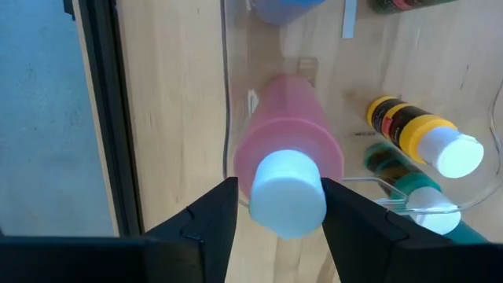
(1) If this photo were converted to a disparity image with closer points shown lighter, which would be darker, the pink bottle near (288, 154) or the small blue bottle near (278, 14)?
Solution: the small blue bottle
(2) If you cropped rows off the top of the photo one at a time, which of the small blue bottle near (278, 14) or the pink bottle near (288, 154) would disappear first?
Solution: the small blue bottle
